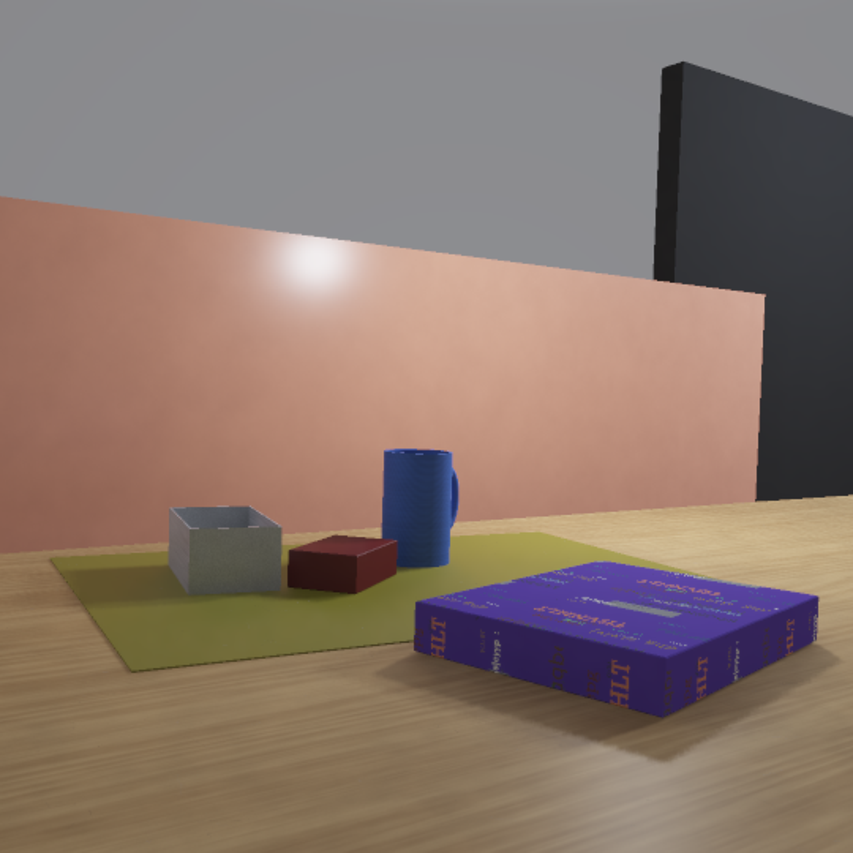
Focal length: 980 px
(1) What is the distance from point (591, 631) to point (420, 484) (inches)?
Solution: 14.7
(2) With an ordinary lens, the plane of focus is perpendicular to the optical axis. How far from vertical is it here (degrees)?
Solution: 3
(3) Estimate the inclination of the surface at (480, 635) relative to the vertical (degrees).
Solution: 0
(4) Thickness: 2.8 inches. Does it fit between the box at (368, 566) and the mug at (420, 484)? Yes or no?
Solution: no
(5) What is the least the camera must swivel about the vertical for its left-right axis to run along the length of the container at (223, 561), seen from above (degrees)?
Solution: 69
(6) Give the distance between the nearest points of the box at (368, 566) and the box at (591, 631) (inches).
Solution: 5.8
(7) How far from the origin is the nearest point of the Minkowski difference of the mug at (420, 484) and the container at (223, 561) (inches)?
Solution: 4.8
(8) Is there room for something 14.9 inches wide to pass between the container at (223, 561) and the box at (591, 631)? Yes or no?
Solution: no
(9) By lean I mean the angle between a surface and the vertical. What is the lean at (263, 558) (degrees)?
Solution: 0
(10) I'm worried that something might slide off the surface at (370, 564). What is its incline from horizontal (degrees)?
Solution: 90
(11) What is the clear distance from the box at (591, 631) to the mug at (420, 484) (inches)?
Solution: 7.2
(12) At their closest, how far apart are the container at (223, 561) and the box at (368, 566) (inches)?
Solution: 0.3
